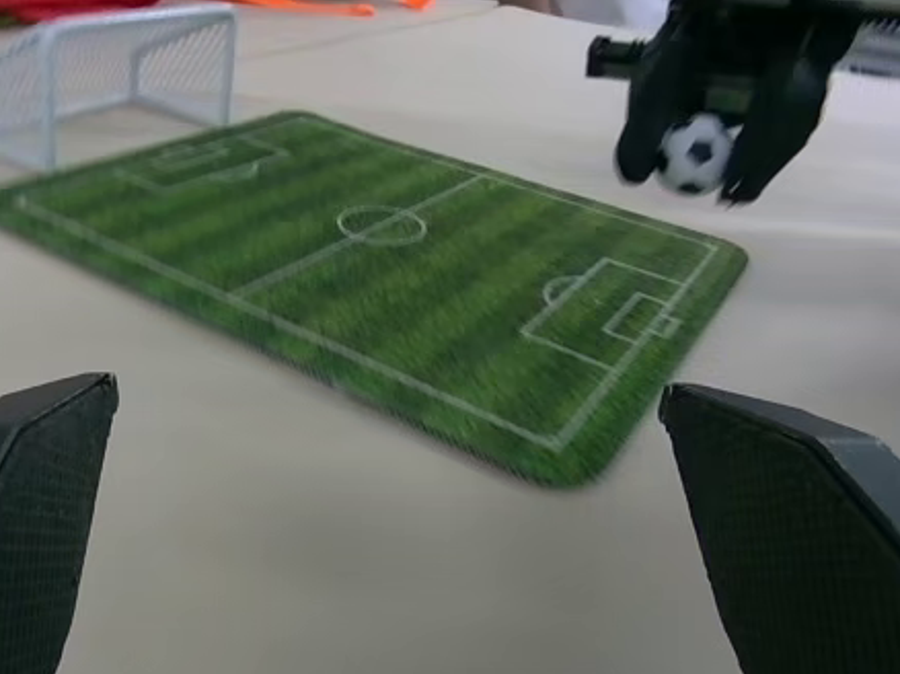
If the ball were pushed sideways toward the image's nearest edge, would it go left or right? Format: JSON -> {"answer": "right"}
Is the ball less or more of a hazard to an arm working on the left side of the view than to one on the right? Format: JSON -> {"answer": "less"}
